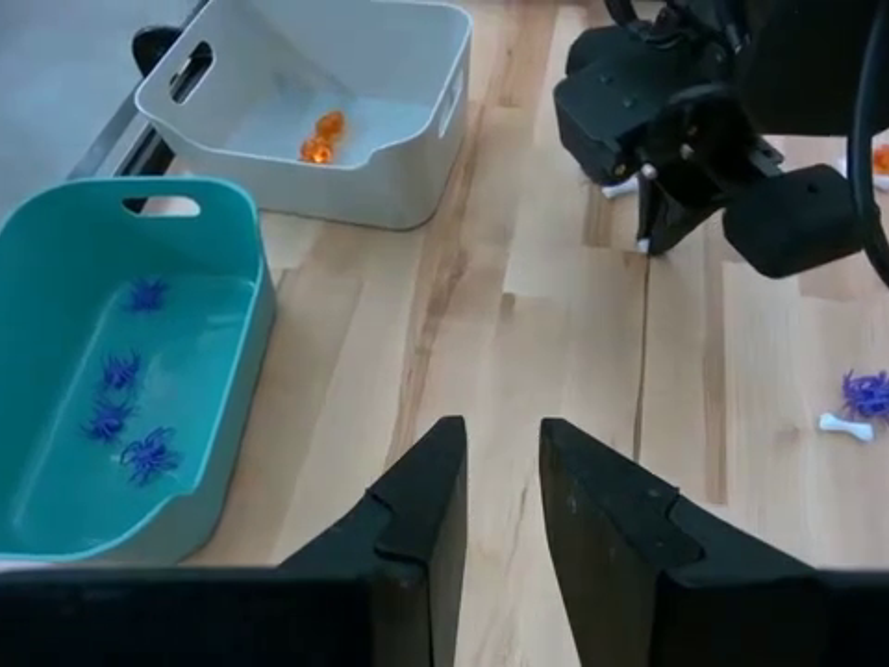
Prompt: To centre the purple spider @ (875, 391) by trimming the frame, which side should I trim, left or right?
Response: left

Prompt: Would pushing the white bone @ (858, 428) toward the gripper mean moving it rightward in the camera's view?
Response: no

Prompt: If the gripper needs to reach the purple spider, does it go right or left from the camera's viewpoint?
Response: right

